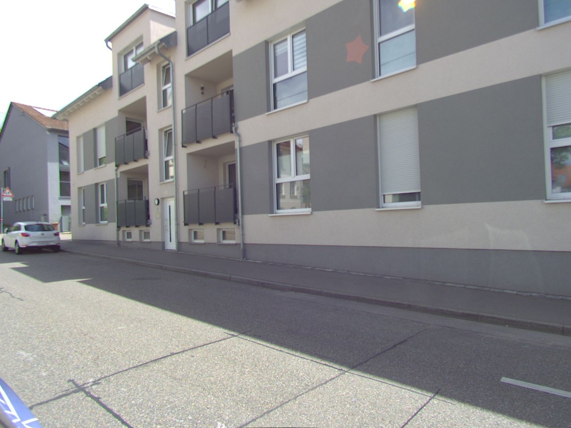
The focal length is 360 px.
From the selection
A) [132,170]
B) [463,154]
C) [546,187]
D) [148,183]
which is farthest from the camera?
[148,183]

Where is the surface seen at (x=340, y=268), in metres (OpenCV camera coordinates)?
(1.35, 1.31, 8.82)

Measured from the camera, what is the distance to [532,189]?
6.18m

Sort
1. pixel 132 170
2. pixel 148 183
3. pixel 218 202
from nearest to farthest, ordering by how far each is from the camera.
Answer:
pixel 218 202
pixel 132 170
pixel 148 183

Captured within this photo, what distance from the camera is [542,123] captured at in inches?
239

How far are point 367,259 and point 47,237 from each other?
49.0ft

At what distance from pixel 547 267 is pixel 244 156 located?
26.4 ft

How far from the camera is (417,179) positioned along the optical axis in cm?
769

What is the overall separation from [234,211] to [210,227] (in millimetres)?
1577

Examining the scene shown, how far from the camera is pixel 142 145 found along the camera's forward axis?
50.0 feet

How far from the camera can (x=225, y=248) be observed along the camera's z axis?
1175 centimetres

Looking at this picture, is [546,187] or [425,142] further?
[425,142]

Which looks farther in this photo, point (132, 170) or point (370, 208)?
point (132, 170)

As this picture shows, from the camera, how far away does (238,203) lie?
1127cm

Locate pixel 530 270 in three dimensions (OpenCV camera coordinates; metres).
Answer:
(4.28, 0.96, 6.26)

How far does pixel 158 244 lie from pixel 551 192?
1309 centimetres

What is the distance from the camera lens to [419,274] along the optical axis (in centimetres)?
750

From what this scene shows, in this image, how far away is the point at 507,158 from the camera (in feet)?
21.1

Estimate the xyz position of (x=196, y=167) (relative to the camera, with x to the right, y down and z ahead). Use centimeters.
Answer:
(-338, -171, 1354)

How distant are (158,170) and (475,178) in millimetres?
11792

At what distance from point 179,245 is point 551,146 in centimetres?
1156

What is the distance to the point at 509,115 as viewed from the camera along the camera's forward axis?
6388mm

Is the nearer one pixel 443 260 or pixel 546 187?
pixel 546 187
